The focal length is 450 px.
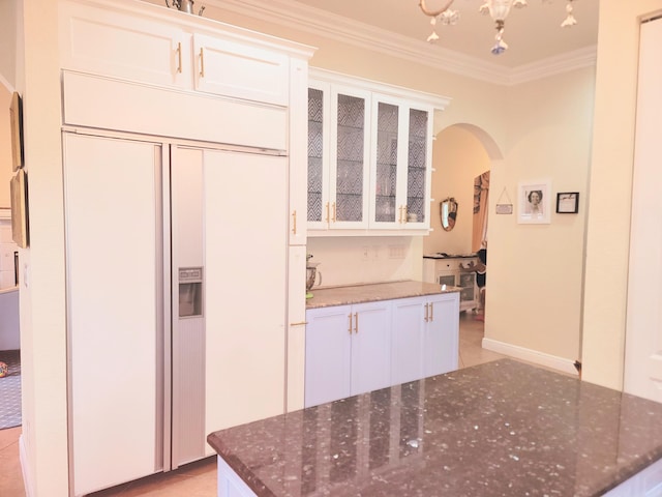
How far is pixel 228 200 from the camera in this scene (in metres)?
2.45

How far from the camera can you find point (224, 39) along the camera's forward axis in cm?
238

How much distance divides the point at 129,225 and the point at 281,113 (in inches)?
41.7

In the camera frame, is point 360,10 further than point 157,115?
Yes

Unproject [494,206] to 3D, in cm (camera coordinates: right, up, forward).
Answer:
(182, 46, 498)

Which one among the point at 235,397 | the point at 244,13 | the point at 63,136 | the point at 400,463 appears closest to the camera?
the point at 400,463

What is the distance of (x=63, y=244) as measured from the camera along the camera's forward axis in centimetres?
203

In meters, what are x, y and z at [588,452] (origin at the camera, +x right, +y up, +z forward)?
(0.61, -0.48, 1.06)

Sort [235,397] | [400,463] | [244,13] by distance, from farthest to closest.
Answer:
1. [244,13]
2. [235,397]
3. [400,463]

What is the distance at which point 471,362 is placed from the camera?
4539mm

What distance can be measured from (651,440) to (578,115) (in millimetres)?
3857

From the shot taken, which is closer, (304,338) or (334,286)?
(304,338)

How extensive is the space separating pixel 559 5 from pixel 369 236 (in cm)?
219

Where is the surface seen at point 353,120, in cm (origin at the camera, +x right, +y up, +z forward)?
(17, 96, 337)

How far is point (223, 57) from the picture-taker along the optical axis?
2.39 m

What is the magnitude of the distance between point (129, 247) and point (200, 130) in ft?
2.28

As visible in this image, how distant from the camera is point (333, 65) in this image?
3.61 meters

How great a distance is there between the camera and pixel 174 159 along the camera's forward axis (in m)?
2.28

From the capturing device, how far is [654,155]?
72.4 inches

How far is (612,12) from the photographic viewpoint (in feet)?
6.39

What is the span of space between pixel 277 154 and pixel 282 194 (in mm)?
229

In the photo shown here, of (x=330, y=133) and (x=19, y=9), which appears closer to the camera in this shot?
(x=19, y=9)

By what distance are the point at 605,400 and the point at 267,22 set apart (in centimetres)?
316
